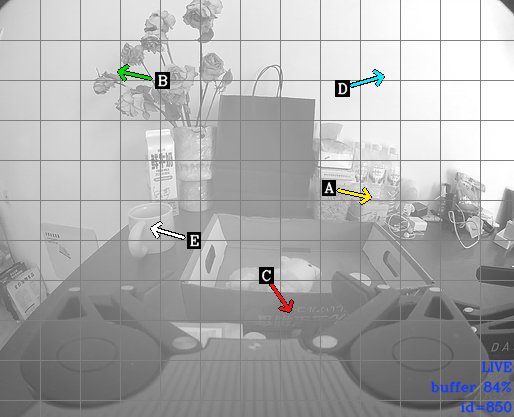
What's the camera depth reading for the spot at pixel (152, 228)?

41.8 cm

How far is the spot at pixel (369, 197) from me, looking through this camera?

67.3 cm

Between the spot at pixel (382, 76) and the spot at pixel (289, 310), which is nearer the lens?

The spot at pixel (289, 310)

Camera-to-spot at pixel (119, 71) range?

62.8 cm

